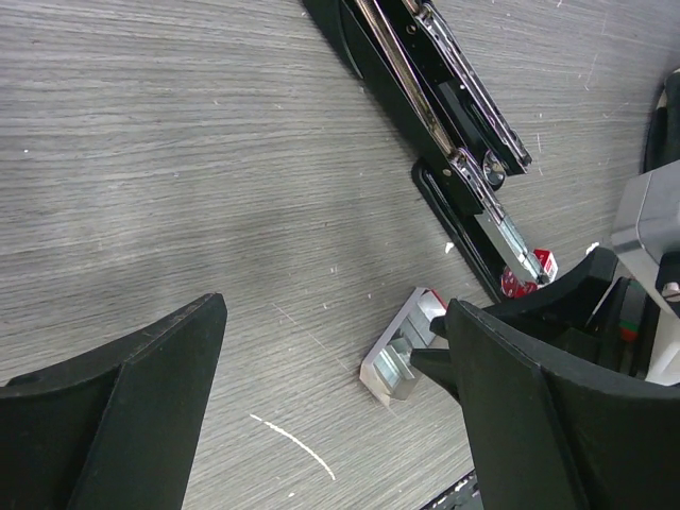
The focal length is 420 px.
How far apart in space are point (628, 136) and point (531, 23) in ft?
0.73

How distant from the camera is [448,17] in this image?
0.991 feet

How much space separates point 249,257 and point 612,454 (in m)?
0.19

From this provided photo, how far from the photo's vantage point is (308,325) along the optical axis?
9.70 inches

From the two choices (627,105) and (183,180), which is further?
(627,105)

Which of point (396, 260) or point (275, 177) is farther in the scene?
point (396, 260)

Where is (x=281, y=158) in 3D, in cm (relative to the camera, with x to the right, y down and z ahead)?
(-3.3, -5.4, 23.0)

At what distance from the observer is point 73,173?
0.17 metres

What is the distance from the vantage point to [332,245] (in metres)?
0.25

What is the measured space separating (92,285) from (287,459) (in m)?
0.14

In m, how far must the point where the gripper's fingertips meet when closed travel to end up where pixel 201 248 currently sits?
0.09

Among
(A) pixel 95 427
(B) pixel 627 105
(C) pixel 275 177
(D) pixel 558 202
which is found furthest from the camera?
(B) pixel 627 105

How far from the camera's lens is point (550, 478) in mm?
77

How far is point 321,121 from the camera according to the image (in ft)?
0.80

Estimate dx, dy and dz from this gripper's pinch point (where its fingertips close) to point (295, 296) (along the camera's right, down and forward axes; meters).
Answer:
(-0.023, 0.006, 0.091)

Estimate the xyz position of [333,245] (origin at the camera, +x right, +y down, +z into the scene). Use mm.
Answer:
(-4, -6, 254)

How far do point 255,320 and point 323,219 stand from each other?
7.1 centimetres

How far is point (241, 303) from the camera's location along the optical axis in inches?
8.71

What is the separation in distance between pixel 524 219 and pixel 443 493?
239 millimetres

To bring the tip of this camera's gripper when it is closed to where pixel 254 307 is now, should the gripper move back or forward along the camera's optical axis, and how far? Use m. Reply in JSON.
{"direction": "forward", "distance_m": 0.076}

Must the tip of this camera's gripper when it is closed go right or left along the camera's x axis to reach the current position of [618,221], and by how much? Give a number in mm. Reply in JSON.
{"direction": "right", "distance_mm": 98}

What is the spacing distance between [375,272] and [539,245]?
0.20 m

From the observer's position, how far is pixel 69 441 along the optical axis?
64 millimetres

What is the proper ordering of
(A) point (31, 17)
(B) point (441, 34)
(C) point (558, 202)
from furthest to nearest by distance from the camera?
(C) point (558, 202)
(B) point (441, 34)
(A) point (31, 17)

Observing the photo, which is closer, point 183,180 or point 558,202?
point 183,180

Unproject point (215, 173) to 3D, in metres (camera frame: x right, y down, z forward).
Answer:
(-0.063, -0.042, 0.210)

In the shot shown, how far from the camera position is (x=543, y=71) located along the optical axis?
0.38 meters
